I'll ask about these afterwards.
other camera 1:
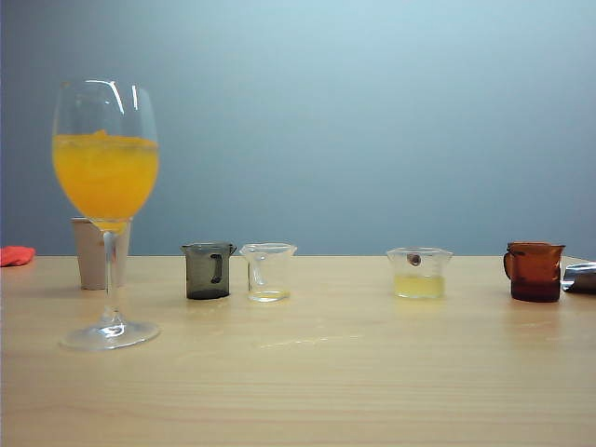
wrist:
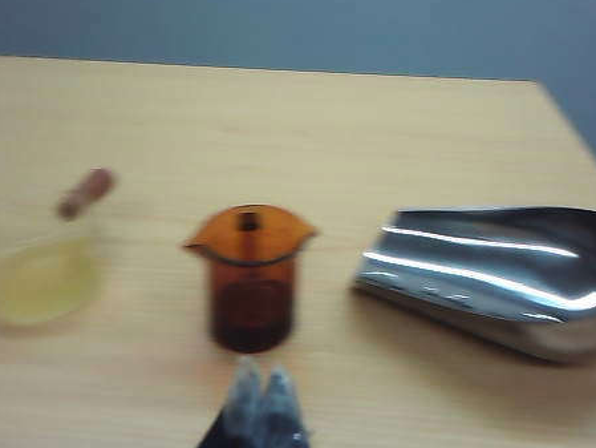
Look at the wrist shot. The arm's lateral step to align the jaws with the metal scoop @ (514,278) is 12.0 cm right.
